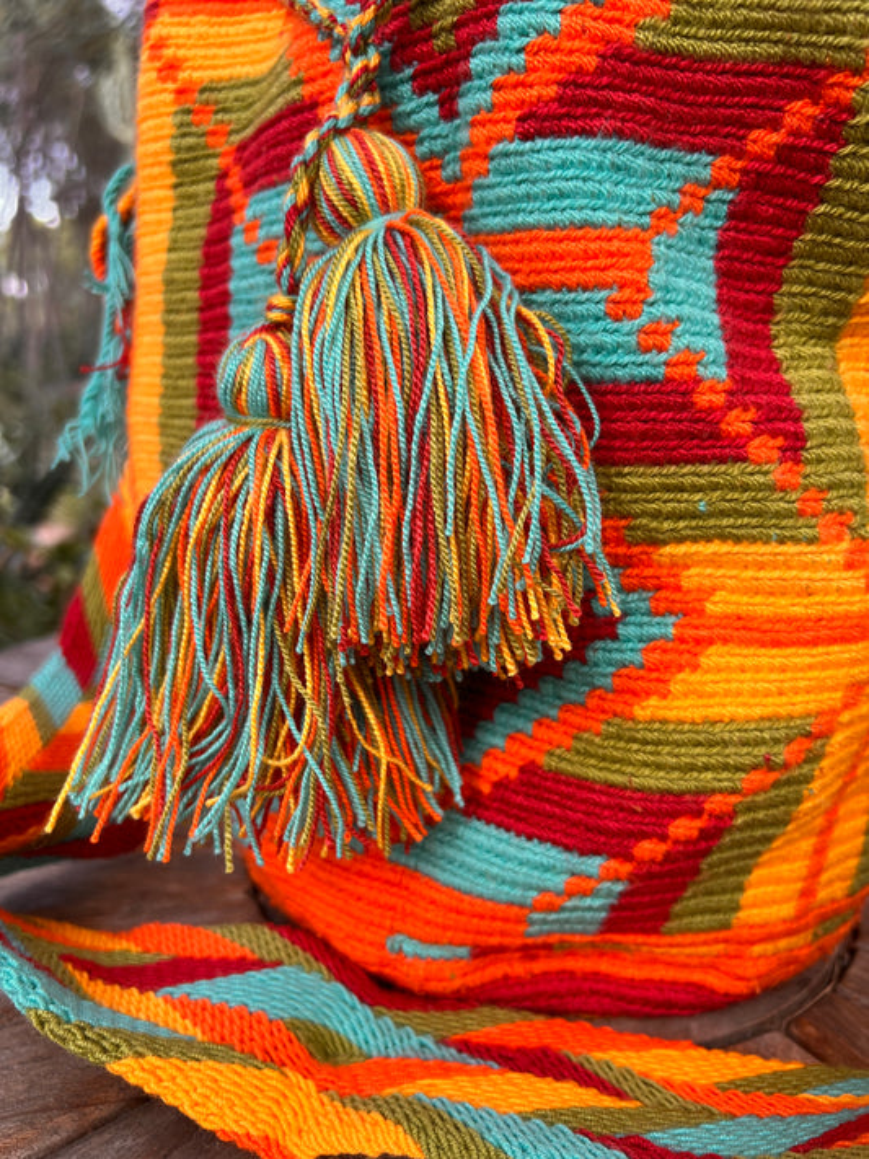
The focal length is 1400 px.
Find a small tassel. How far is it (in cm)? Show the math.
Position in the image: (114, 344)
Edges: (85, 488), (124, 165)
Size in the image = √((124 − 85)² + (488 − 165)²) = 325 px
True size ≈ 9.5 cm
Distance = focal length × true size / size in the image = 1400 × 9.5 / 325 = 40.9 cm
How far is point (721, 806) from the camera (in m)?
0.311
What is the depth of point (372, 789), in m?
0.308
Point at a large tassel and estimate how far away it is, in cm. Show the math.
Position in the image: (432, 437)
Edges: (359, 129), (496, 672)
Size in the image = √((496 − 359)² + (672 − 129)²) = 560 px
True size ≈ 10.9 cm
Distance = focal length × true size / size in the image = 1400 × 10.9 / 560 = 27.2 cm
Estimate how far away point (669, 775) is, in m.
0.309
